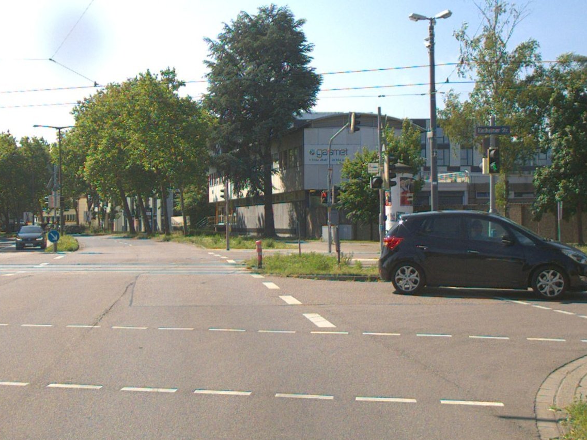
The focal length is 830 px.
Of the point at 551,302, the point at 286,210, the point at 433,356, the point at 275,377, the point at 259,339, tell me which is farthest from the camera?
the point at 286,210

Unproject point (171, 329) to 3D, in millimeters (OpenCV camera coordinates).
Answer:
(-1681, 1441, 11423)

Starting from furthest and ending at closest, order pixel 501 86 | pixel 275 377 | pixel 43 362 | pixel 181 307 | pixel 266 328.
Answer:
pixel 501 86
pixel 181 307
pixel 266 328
pixel 43 362
pixel 275 377

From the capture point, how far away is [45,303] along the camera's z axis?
15.0m

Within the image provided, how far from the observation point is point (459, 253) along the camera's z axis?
1642cm

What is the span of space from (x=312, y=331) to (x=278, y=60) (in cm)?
5665

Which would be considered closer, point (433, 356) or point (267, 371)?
point (267, 371)

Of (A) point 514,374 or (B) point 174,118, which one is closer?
(A) point 514,374

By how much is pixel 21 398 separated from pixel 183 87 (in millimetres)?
57431

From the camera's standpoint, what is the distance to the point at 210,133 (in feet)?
200

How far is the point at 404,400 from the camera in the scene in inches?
281

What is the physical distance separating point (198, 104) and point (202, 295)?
173ft

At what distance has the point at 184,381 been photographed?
773 centimetres

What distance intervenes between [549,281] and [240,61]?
54865 millimetres

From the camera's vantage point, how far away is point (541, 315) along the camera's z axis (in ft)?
44.0

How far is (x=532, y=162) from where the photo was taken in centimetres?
4749

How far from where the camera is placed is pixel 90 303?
48.7 ft

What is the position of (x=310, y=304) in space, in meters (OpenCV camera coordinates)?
(0.30, 1.42, 14.68)

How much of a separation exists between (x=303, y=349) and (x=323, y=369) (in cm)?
134

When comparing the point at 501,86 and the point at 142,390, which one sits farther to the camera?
the point at 501,86

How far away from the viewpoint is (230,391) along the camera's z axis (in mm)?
7425

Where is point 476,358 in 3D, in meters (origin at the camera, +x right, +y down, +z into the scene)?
(1.98, 1.44, 9.33)

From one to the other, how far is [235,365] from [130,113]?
181ft
